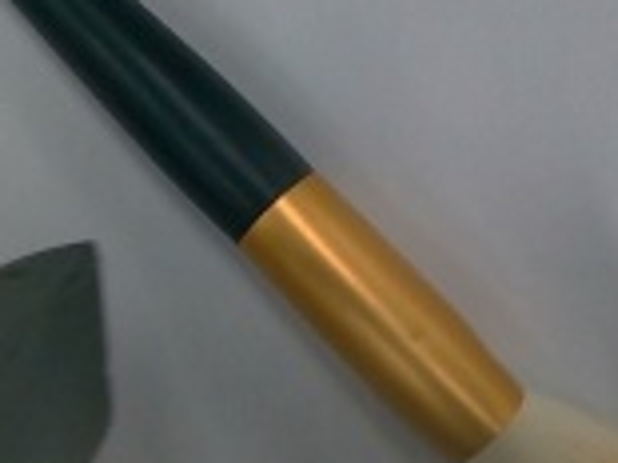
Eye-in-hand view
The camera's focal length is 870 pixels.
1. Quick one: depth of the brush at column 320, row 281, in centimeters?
It's 12.8 centimeters away.
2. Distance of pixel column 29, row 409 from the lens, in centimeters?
It's 8.0 centimeters away.
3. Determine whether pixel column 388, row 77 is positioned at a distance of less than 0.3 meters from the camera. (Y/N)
Y
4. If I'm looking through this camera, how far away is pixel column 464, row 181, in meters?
0.142 meters.
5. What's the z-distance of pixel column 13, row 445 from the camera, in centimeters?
The depth is 7.7 centimeters.
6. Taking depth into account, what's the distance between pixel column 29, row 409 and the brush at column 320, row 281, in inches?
Looks like 2.2 inches.
